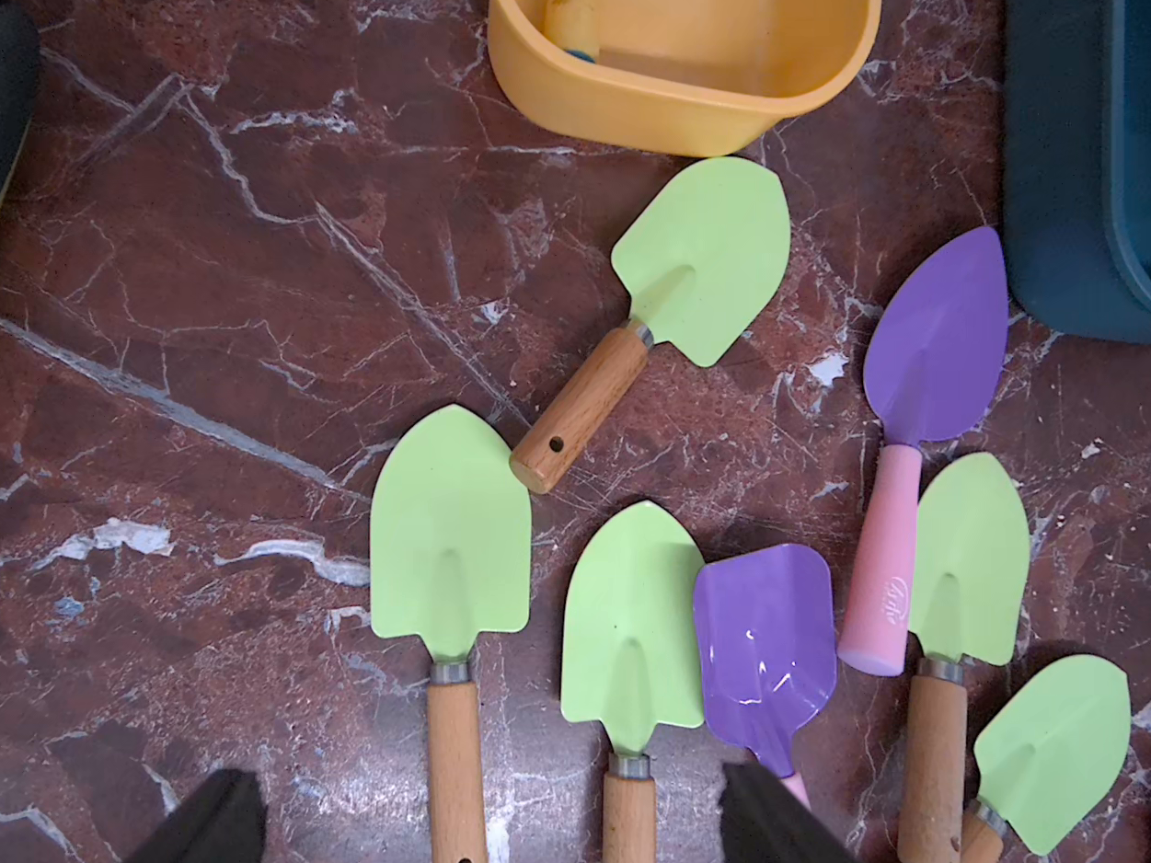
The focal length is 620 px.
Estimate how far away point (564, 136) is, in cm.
29.9
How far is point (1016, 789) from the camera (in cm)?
31.2
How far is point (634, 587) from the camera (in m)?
0.293
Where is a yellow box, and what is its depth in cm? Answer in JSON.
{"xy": [739, 5], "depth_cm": 30.9}
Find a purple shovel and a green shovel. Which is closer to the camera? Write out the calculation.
Purple shovel: pixel (935, 357), depth ≈ 31.5 cm
Green shovel: pixel (450, 523), depth ≈ 28.0 cm
Comparison: 28.0 < 31.5
Closer: green shovel
